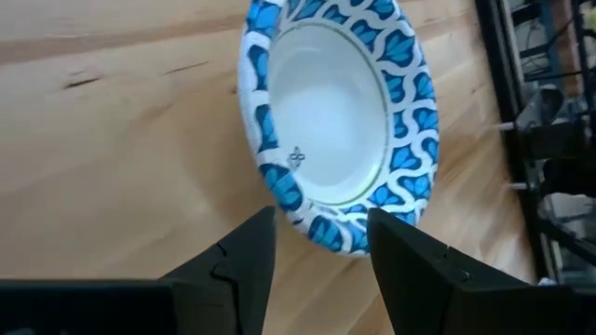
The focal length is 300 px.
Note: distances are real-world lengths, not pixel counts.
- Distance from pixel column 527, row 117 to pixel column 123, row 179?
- Around 0.589 m.
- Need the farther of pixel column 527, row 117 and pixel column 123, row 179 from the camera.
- The more distant is pixel column 527, row 117.
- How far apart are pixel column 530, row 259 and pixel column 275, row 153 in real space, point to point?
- 0.605 m or so.
